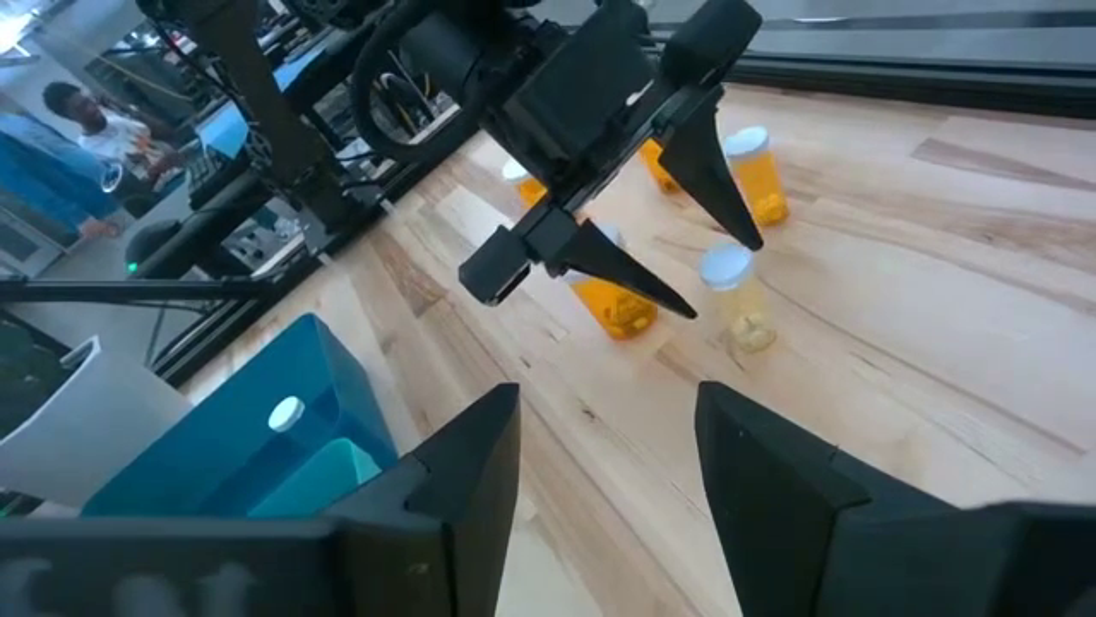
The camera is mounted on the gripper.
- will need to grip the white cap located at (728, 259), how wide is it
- Probably around 2.4 cm.
